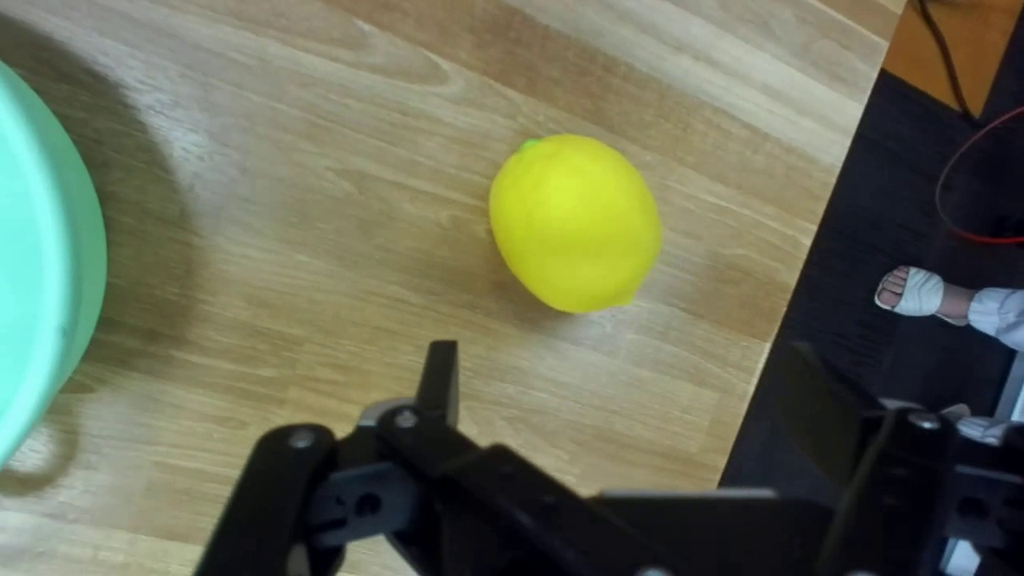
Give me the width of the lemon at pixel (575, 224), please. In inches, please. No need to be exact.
around 2 inches
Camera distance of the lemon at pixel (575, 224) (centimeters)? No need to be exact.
around 17 centimeters
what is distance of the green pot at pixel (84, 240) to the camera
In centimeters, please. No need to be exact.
around 15 centimeters
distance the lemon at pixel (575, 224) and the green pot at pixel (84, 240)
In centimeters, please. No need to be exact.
around 13 centimeters
